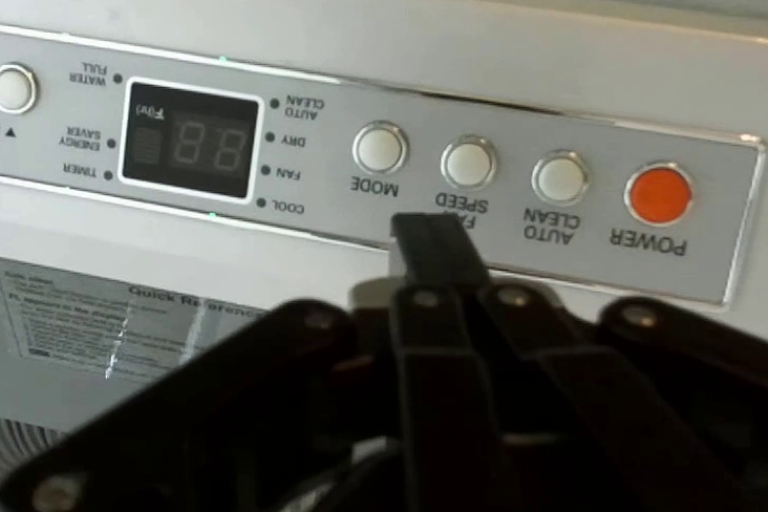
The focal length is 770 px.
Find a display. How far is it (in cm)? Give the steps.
Location: (187, 152)
Endpoints: (124, 130), (255, 149)
Size in pixels = √((255 - 124)² + (149 - 130)²) = 132 px
Actual size ≈ 4.1 cm
Depth = focal length · actual size / size in pixels = 770 · 4.1 / 132 = 23.9 cm
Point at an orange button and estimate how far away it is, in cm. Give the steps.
Location: (658, 189)
Endpoints: (626, 195), (691, 195)
Size in pixels = 691 - 626 = 65 px
Actual size ≈ 1.7 cm
Depth = focal length · actual size / size in pixels = 770 · 1.7 / 65 = 20.1 cm
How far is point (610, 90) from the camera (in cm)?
21.3
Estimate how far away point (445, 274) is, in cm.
13.9
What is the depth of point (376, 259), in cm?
23.0
